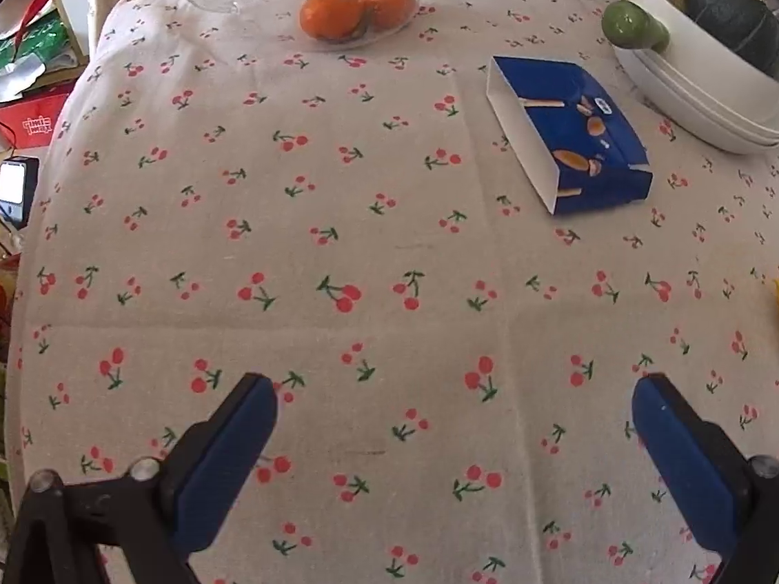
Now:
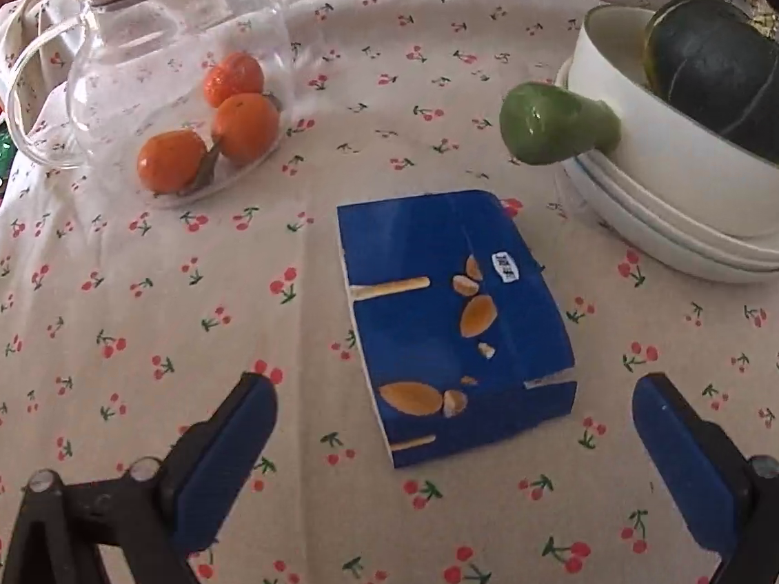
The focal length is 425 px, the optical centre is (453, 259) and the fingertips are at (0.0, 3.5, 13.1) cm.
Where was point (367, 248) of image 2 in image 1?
[522, 80]
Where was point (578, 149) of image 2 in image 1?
[643, 44]
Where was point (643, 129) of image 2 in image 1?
[682, 41]
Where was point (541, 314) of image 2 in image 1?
[628, 133]
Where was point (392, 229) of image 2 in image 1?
[533, 73]
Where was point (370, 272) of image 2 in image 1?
[529, 93]
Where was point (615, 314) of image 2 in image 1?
[660, 154]
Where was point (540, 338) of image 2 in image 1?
[630, 145]
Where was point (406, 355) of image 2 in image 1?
[562, 137]
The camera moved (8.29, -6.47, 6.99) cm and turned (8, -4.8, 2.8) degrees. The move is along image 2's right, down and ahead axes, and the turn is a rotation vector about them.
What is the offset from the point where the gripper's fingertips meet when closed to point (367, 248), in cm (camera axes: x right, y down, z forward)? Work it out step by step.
Same point in image 1: (522, 80)
Lens distortion: small
Without the rotation = (522, 80) rotated by (-8, 4.8, -2.8) degrees = (548, 140)
Shift in x = 548 − 367 = 181 px
Pixels from centre = 548 − 453 = 95 px
Depth = (focal length × move right − pixels from centre × move ahead) ÷ shift = (425 × 8.29 − 95 × 6.99) ÷ 181 = (3523.25 − 664.05) ÷ 181 = 2859.2 ÷ 181 = 15.8 cm
Right of the camera = (x − centre x) × depth ÷ focal length = (367 − 453) × 15.8 ÷ 425 = -3.2 cm
Down from the camera = (y − centre y) × depth ÷ focal length = (248 − 259) × 15.8 ÷ 425 = -0.4 cm
From the fingertips = (right, down, depth) − fingertips = (-3.2, -0.4, 15.8) − (0.0, 3.5, 13.1) = (-3.2, -3.9, 2.7) cm
If I closed now, would that point be between the fingertips? no
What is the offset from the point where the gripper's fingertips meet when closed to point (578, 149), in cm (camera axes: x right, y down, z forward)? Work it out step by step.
Same point in image 1: (643, 44)
Lens distortion: too large to triangulate
Depth by eye ≈ 14.9 cm
Right of the camera ≈ 4.6 cm
Down from the camera ≈ -4.1 cm
From the fingertips = (right, down, depth) − fingertips = (4.6, -4.1, 14.9) − (0.0, 3.5, 13.1) = (4.6, -7.6, 1.8) cm
If I closed now, would that point be between the fingertips? no
